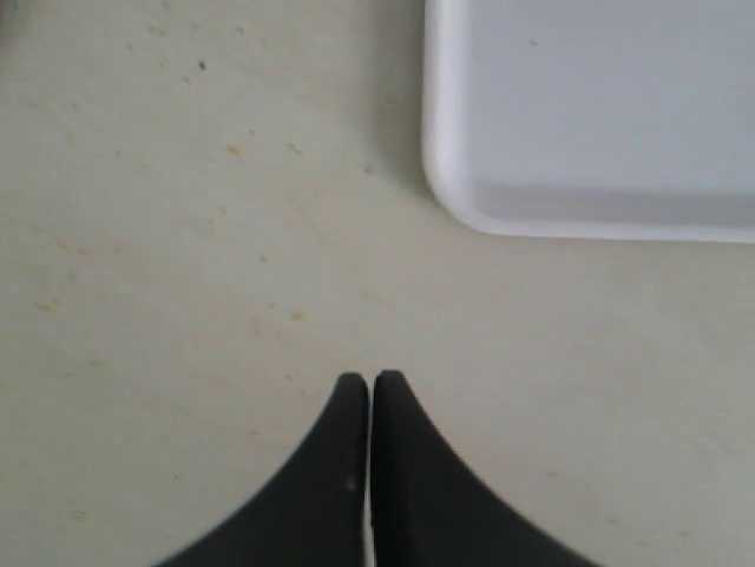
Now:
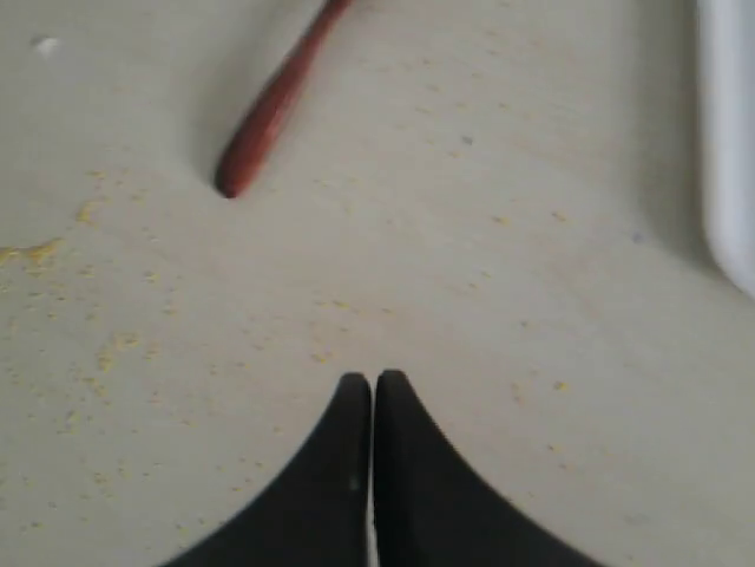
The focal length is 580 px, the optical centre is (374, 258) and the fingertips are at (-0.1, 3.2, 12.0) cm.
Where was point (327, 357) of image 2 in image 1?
[55, 306]
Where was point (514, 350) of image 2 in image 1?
[254, 285]
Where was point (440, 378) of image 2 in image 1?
[180, 319]
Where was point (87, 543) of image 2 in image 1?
out of view
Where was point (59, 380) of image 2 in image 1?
out of view
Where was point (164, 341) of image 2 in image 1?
out of view
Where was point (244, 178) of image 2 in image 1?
out of view
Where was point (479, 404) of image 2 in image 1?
[220, 342]
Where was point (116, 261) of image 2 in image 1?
out of view
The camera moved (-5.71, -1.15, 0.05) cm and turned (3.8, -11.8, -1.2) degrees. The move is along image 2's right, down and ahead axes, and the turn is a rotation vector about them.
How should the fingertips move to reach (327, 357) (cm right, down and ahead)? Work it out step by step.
Same point in image 1: (55, 306)
Lens distortion: small
With the camera's turn undone = (55, 306) rotated by (-3.8, 11.8, 1.2) degrees = (194, 334)
Shift in x = 194 - 327 = -133 px
Pixels from centre = 194 - 374 = -180 px
Depth = (focal length * move right - pixels from centre * move ahead) / shift = (580 * (-5.71) - (-180) * 0.05) / (-133) = (-3311.8 - (-9)) / (-133) = -3302.8 / (-133) = 24.8 cm
Right of the camera = (x - centre x) * depth / focal length = (327 - 374) * 24.8 / 580 = -2.0 cm
Down from the camera = (y - centre y) * depth / focal length = (357 - 258) * 24.8 / 580 = 4.2 cm
From the fingertips = (right, down, depth) - fingertips = (-2.0, 4.2, 24.8) - (-0.1, 3.2, 12.0) = (-1.9, 1.0, 12.8) cm
Would closing now pinch that exact spot? no
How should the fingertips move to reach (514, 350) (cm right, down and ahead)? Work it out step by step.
Same point in image 1: (254, 285)
Lens distortion: small
With the camera's turn undone = (254, 285) rotated by (-3.8, 11.8, 1.2) degrees = (374, 322)
Shift in x = 374 - 514 = -140 px
Pixels from centre = 374 - 374 = 0 px
Depth = (focal length * move right - pixels from centre * move ahead) / shift = (580 * (-5.71) - 0 * 0.05) / (-140) = (-3311.8 - 0) / (-140) = -3311.8 / (-140) = 23.7 cm
Right of the camera = (x - centre x) * depth / focal length = (514 - 374) * 23.7 / 580 = 5.7 cm
Down from the camera = (y - centre y) * depth / focal length = (350 - 258) * 23.7 / 580 = 3.8 cm
From the fingertips = (right, down, depth) - fingertips = (5.7, 3.8, 23.7) - (-0.1, 3.2, 12.0) = (5.8, 0.6, 11.7) cm
Would closing now pinch that exact spot? no
